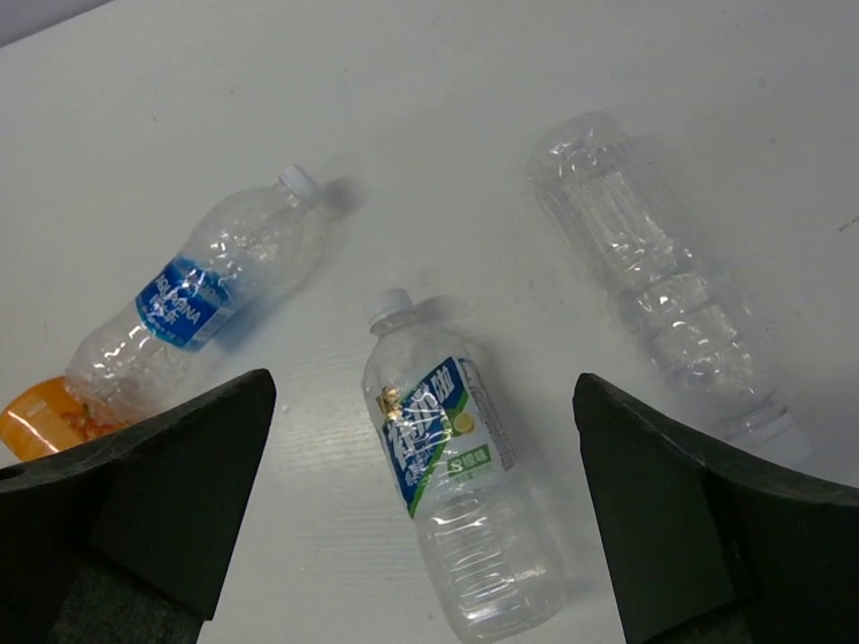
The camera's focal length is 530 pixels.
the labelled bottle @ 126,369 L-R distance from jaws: 0.21 m left
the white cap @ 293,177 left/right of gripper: Left
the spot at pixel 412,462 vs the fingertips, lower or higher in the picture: Lower
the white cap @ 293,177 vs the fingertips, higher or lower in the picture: Higher
